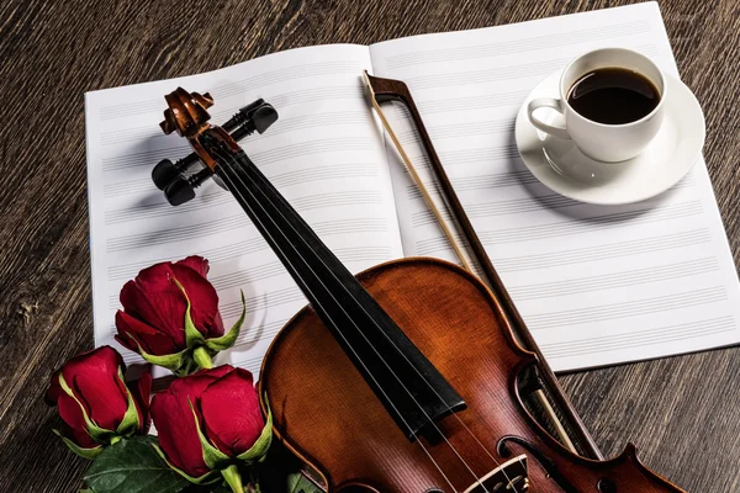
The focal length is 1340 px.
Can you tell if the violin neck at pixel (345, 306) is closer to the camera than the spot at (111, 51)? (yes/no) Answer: Yes
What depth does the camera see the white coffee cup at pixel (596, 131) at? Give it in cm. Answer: 101.9 cm
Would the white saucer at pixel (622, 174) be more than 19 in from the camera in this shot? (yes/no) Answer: Yes
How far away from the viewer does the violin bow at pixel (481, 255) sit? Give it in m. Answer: 1.059 m
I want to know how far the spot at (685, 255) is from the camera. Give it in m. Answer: 1.060 m
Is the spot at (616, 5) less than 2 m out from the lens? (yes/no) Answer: Yes
